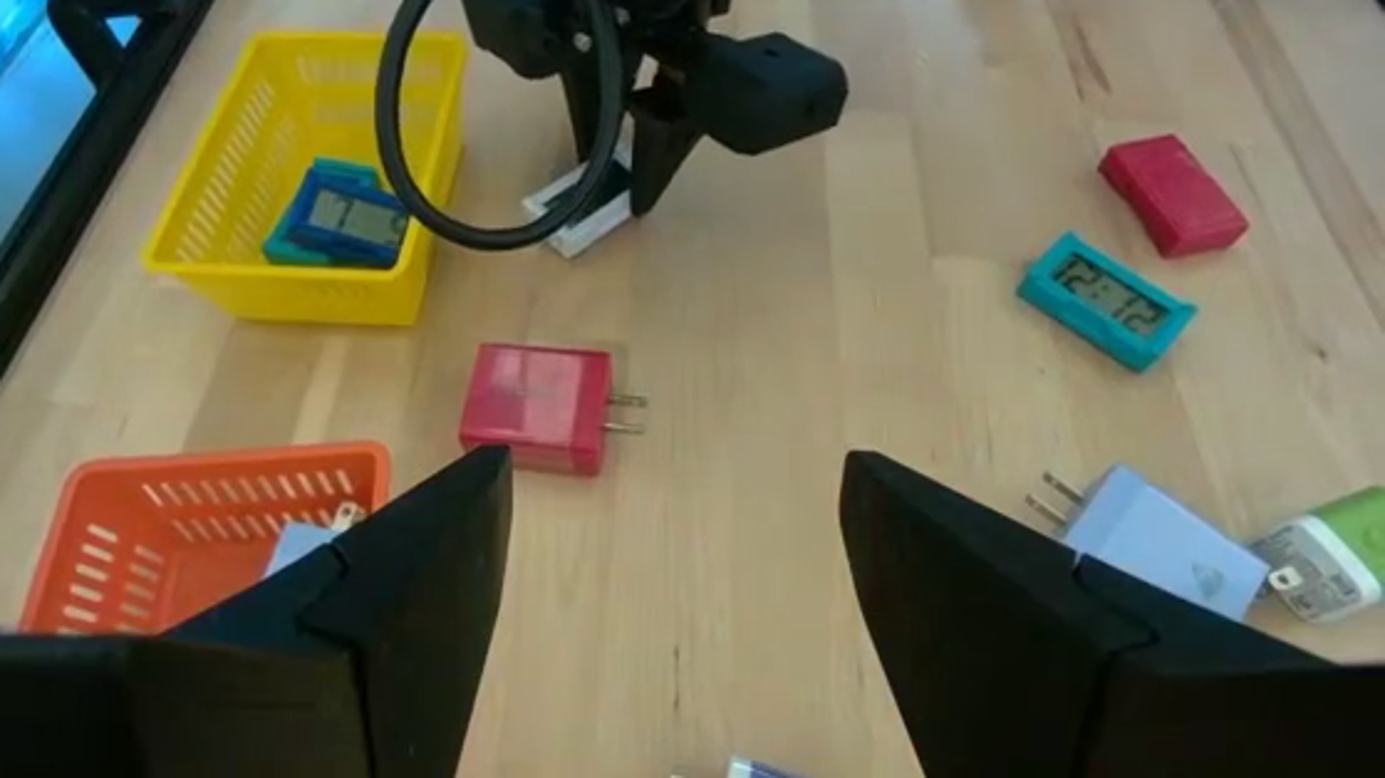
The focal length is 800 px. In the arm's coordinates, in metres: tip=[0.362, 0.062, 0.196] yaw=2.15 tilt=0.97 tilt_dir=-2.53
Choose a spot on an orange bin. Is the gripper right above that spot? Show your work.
Orange bin: at (172, 538)
Spot straight below the gripper: (654, 742)
Gap right in the image: about -0.182 m
Gap up in the image: about 0.067 m
Image right, in the arm's axes = (cos(yaw), sin(yaw)) = (cos(2.15), sin(2.15)) = (-0.547, 0.837)
Image up, in the arm's axes = (-sin(yaw), cos(yaw)) = (-0.837, -0.547)
Move = gap right * image right + gap up * image up = -0.182 * (-0.547, 0.837) + 0.067 * (-0.837, -0.547) = (0.043, -0.189) m
Target = tip + move = (0.362, 0.062) + (0.043, -0.189) = (0.405, -0.127) m
Length of the move = sqrt(0.043^2 + (-0.189)^2) = 0.194 m
Lined up (within 0.02 m)? 0.194 >= 0.02, so no
